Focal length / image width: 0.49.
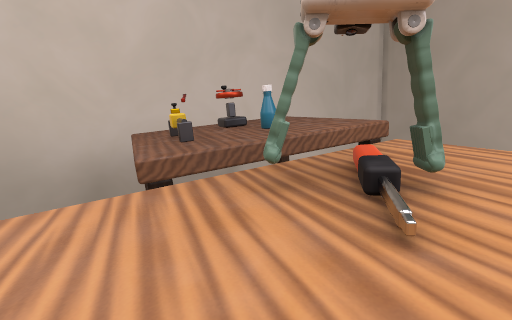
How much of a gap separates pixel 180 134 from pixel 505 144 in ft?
5.768

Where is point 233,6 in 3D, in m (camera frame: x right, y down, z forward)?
(-0.126, -0.857, 1.439)

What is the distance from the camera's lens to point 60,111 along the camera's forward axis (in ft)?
3.871

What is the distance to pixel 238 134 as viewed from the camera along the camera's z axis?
0.727 m

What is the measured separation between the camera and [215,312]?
117mm

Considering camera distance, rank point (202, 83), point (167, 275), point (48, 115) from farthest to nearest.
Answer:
point (202, 83) > point (48, 115) > point (167, 275)

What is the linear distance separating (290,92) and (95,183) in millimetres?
1362

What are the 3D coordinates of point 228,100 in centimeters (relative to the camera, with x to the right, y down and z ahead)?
(-16.2, -35.1, 151.9)

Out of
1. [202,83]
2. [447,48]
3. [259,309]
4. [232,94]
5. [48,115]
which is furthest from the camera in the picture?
[447,48]

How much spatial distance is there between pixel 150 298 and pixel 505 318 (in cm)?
15.4

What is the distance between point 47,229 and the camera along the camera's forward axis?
0.217 meters

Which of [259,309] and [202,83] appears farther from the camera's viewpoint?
[202,83]

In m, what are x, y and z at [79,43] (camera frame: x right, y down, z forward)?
(-0.800, -0.528, 1.168)

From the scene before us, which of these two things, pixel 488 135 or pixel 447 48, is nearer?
pixel 488 135

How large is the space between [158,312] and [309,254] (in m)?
0.085

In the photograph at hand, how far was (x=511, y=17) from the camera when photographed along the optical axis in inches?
52.09

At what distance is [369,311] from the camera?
11.1 cm

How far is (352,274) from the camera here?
0.134 metres

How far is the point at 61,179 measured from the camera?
4.021 ft

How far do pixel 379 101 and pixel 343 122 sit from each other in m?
1.497

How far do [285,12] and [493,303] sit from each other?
69.42 inches

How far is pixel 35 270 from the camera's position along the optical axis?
160mm

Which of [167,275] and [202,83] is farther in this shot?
[202,83]
